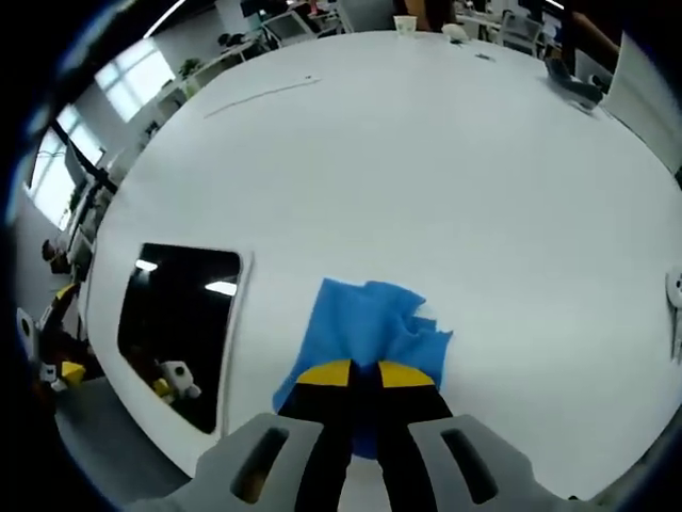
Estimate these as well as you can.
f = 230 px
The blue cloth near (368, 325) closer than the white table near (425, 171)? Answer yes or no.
yes
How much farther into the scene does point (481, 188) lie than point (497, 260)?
25 mm
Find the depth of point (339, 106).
243 mm
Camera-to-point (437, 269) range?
141 mm
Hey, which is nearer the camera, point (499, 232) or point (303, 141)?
point (499, 232)
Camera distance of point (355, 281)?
147 mm
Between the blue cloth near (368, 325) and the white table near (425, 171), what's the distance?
139 mm
